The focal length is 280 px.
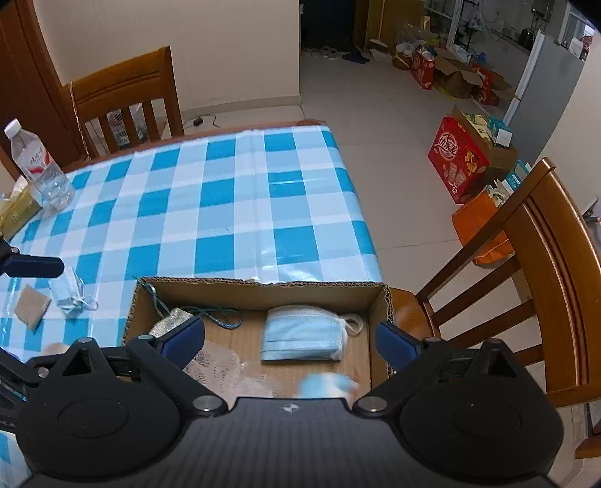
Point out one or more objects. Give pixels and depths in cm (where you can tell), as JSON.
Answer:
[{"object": "cardboard box", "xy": [263, 287], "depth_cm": 25.3}, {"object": "tan square", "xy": [32, 305]}, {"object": "folded blue face mask", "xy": [302, 338], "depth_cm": 25.6}, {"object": "checked tablecloth", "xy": [233, 210], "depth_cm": 39.2}]

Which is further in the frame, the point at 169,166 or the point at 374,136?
the point at 374,136

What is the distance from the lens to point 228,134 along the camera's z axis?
0.490 metres

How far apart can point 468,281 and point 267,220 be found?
1142mm

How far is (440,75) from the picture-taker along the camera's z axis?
2.017 m

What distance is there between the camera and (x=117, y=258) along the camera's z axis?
35.5 centimetres

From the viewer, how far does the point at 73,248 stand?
36.6 centimetres

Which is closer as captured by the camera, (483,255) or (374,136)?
(483,255)

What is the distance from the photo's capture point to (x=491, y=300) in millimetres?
1075

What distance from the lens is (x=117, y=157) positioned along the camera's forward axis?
0.478 meters

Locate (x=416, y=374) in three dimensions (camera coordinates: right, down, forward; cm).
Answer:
(3.7, 3.5, 7.3)

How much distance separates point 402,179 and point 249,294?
143.9cm

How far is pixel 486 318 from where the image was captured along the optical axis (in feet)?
3.391

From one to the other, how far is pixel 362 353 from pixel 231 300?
0.147m

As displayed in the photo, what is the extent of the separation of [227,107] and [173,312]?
1.969 m

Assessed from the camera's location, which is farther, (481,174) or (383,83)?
(383,83)

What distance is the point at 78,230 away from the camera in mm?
385

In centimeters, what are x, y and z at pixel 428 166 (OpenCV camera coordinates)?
(83.3, -55.7, 151.3)
